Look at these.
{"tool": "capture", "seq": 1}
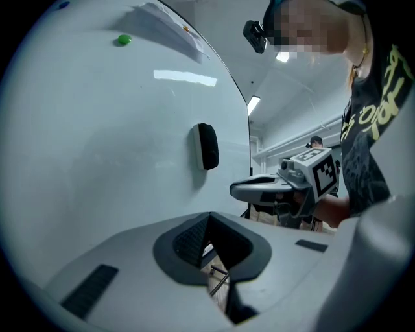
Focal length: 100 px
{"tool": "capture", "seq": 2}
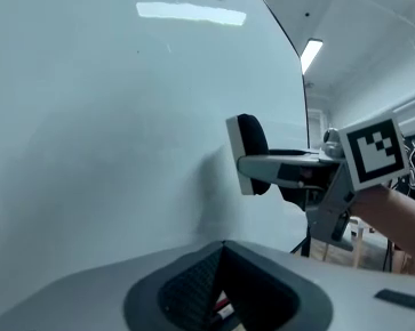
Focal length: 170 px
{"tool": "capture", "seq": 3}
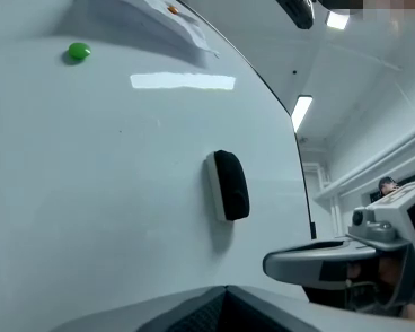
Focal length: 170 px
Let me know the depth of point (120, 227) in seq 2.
About 0.15m.
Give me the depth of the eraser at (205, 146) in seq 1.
About 0.20m.
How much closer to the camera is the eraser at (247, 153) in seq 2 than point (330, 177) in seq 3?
2.94m.
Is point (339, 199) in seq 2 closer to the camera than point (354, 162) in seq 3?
Yep.
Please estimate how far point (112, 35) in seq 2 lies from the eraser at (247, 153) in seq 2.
About 0.21m.
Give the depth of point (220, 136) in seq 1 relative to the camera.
About 0.32m.
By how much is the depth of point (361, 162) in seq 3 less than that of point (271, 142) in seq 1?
0.66m.
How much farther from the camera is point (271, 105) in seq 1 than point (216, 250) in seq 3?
2.12m.
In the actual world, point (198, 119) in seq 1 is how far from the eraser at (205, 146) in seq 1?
About 0.08m.
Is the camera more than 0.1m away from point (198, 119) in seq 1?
Yep.
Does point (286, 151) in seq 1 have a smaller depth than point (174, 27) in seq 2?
Nope.
